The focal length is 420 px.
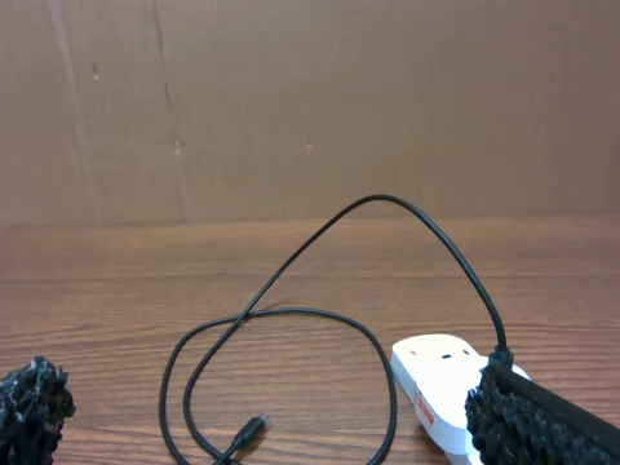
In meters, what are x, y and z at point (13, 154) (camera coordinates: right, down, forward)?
(-0.447, -0.118, 0.592)

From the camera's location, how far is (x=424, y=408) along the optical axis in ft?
0.930

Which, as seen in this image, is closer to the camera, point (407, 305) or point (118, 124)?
point (407, 305)

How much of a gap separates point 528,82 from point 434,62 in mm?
125

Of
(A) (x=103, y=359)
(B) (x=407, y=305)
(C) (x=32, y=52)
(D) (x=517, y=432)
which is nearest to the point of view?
(D) (x=517, y=432)

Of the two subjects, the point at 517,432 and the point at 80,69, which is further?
the point at 80,69

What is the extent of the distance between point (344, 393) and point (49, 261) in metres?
0.433

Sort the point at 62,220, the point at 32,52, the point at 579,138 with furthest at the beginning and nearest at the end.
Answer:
the point at 62,220 → the point at 579,138 → the point at 32,52

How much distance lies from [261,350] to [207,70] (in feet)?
1.249

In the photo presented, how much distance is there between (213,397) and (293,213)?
35.0 cm

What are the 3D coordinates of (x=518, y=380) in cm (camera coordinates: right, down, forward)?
(4.1, 2.9, 8.6)

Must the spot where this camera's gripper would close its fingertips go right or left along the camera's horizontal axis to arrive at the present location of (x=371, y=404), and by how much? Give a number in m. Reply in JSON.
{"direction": "right", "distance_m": 0.054}

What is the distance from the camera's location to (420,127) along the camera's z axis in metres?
0.584

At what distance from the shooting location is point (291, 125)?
0.582 meters

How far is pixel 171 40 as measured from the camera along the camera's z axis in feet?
1.760

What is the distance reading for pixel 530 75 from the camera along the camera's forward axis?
0.558m

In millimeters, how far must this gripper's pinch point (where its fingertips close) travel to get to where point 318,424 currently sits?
235

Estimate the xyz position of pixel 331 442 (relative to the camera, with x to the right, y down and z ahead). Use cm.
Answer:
(1.4, 14.5, 29.2)

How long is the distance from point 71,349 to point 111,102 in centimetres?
35.4

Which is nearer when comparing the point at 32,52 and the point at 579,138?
the point at 32,52

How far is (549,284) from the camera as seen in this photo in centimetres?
46.5

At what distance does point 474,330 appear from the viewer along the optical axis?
1.312 ft

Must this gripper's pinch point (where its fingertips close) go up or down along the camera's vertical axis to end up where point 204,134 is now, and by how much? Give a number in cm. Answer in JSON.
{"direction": "up", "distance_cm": 17.3}

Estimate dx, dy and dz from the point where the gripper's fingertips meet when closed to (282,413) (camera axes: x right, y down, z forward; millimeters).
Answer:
(-13, 101, 218)

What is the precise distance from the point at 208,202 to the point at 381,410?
0.412 m

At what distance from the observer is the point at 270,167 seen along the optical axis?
0.605m

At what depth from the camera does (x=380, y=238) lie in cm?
56.9
